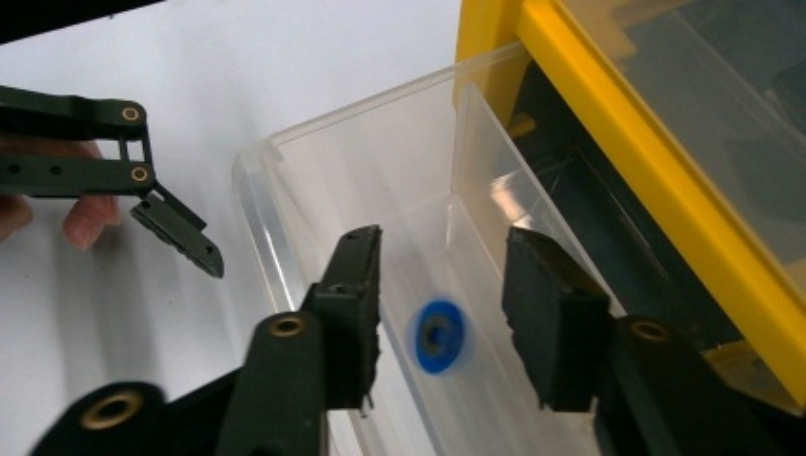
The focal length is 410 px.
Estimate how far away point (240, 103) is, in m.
0.258
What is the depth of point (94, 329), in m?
0.204
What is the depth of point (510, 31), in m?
0.130
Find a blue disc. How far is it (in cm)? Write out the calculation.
Pixel: (440, 325)
Opposite edges: (440, 301), (440, 371)
Span in pixels = 371 - 301 = 70 px
Actual span: about 2.7 cm
Depth = focal length * actual span / span in pixels = 410 * 2.7 / 70 = 15.8 cm
